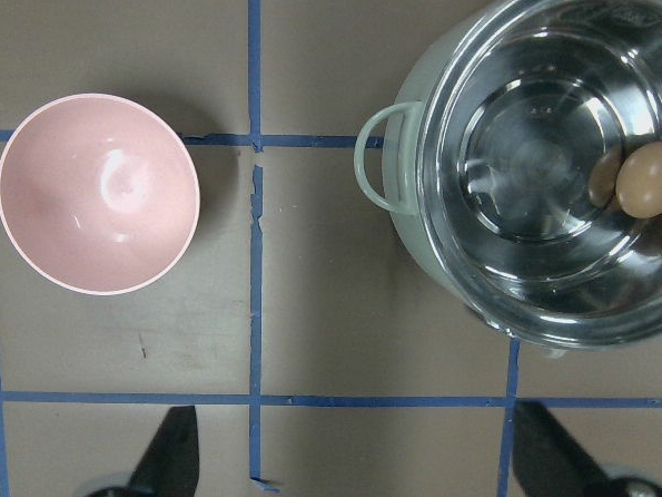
the light-brown egg seen at 640,178 offset from the gripper tips along pointing direction - 24 centimetres
lateral gap from the jaws to the light-brown egg seen at 640,178 - 23 centimetres to the right
vertical error from the gripper's centerline to the light-brown egg seen at 640,178, wrist view - 7 centimetres up
